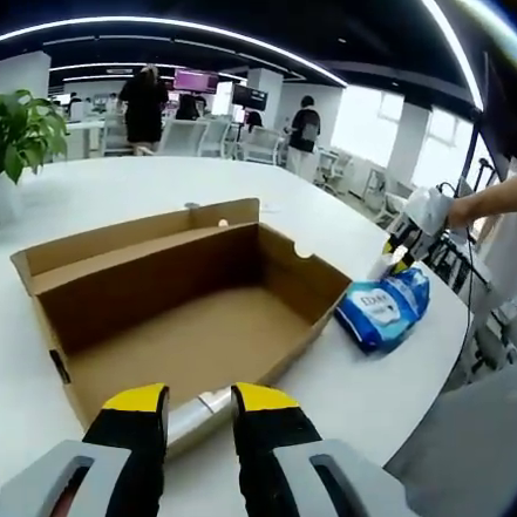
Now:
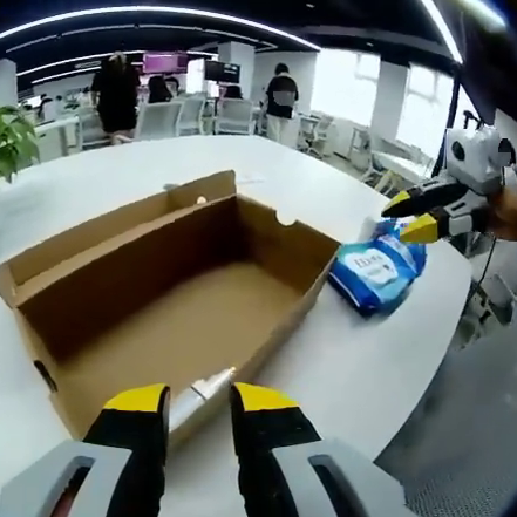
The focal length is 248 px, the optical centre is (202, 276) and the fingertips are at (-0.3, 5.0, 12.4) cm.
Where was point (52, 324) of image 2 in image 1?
[66, 317]
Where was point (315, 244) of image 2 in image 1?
[328, 278]
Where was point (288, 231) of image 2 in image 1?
[304, 263]
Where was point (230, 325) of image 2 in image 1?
[240, 345]
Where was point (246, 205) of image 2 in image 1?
[267, 234]
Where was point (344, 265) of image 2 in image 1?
[350, 301]
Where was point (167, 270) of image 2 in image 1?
[183, 284]
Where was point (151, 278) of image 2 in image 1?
[169, 290]
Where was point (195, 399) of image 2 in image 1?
[201, 409]
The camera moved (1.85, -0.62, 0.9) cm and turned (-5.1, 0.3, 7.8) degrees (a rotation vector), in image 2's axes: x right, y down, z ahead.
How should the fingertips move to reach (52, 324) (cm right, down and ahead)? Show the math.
In image 1: (66, 317)
Lens distortion: too large to triangulate
Estimated depth ~ 19.8 cm
Right of the camera ~ -14.0 cm
Down from the camera ~ 4.4 cm
Offset = (right, down, depth) - fingertips = (-14.0, 4.4, 19.8) - (-0.3, 5.0, 12.4) = (-13.7, -0.6, 7.4) cm
Between the fingers? no
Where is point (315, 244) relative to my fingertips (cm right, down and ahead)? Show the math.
In image 1: (328, 278)
Lens distortion: too large to triangulate
Estimated depth ~ 26.5 cm
Right of the camera ~ 13.2 cm
Down from the camera ~ -3.8 cm
Offset = (right, down, depth) - fingertips = (13.2, -3.8, 26.5) - (-0.3, 5.0, 12.4) = (13.5, -8.8, 14.1) cm
Between the fingers? no
